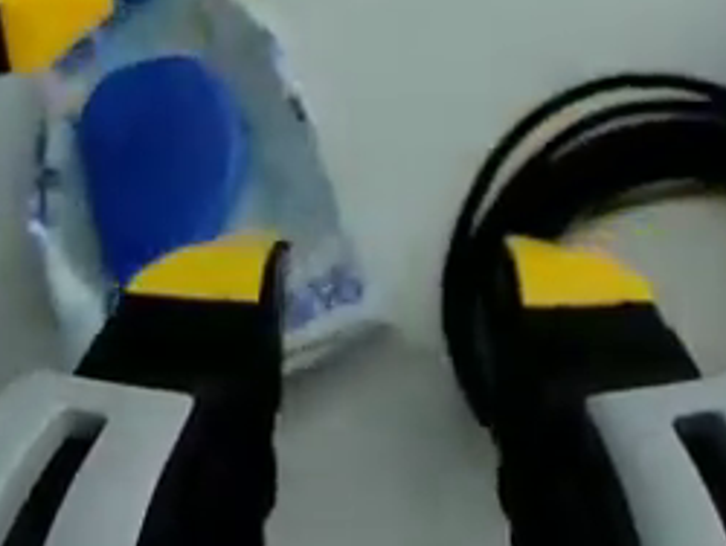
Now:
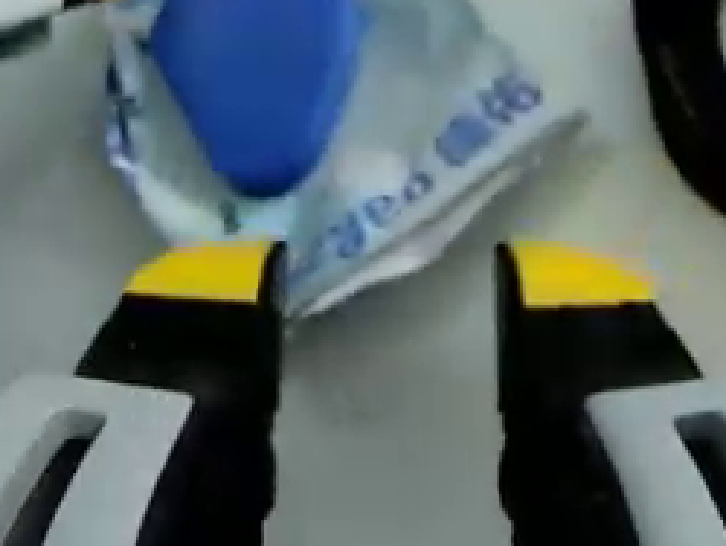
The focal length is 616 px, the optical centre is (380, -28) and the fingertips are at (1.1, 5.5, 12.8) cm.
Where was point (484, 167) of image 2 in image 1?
[303, 340]
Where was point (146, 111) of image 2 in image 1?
[65, 186]
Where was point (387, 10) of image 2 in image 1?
[265, 170]
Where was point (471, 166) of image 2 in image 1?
[295, 336]
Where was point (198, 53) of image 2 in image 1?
[110, 150]
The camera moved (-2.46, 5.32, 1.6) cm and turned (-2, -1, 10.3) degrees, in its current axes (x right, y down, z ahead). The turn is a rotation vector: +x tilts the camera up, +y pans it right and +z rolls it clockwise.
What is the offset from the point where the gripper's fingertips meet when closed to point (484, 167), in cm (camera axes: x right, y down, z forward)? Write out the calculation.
Same point in image 1: (303, 340)
Lens distortion: too large to triangulate
Depth ≈ 13.1 cm
Right of the camera ≈ 2.3 cm
Down from the camera ≈ 4.4 cm
Offset = (right, down, depth) - fingertips = (2.3, 4.4, 13.1) - (1.1, 5.5, 12.8) = (1.2, -1.1, 0.3) cm
Would closing now pinch that exact spot? maybe
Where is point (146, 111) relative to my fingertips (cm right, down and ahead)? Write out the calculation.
Same point in image 1: (65, 186)
Lens distortion: too large to triangulate
Depth ≈ 21.2 cm
Right of the camera ≈ -8.7 cm
Down from the camera ≈ 5.2 cm
Offset = (right, down, depth) - fingertips = (-8.7, 5.2, 21.2) - (1.1, 5.5, 12.8) = (-9.8, -0.3, 8.4) cm
Would closing now pinch that exact spot? no
